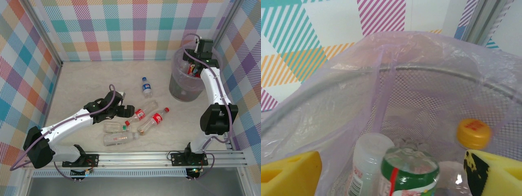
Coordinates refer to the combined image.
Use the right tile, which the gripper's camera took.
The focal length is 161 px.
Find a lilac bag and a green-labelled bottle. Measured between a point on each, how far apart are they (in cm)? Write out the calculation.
Lilac bag: at (383, 69), depth ≈ 13.5 cm
Green-labelled bottle: at (410, 173), depth ≈ 15.2 cm
Offset across the image ≈ 9.9 cm
Depth offset = 15.2 − 13.5 = 1.7 cm
Straight-line distance = √(offset across the image² + depth offset²) = √(9.9² + 1.7²) = 10.0 cm
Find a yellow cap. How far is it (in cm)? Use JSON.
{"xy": [474, 133], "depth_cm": 14.1}
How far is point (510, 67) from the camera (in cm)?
12.1
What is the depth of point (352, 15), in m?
0.289
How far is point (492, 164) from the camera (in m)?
0.071
